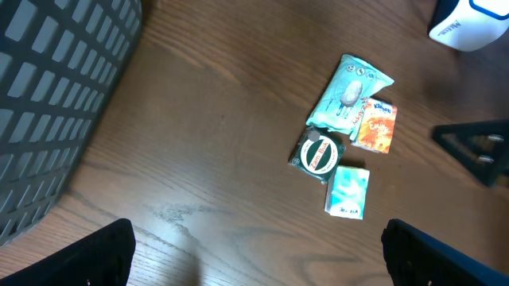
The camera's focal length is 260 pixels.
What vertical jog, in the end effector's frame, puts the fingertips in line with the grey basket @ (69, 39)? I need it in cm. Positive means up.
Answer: +5.7
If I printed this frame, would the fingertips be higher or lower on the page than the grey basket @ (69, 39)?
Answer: lower
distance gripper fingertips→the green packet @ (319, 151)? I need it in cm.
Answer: 29.8
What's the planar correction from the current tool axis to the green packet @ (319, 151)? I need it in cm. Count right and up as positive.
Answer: +9.1, -10.4
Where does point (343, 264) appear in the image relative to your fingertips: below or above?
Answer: below
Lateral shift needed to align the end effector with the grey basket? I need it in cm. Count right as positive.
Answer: -15.6
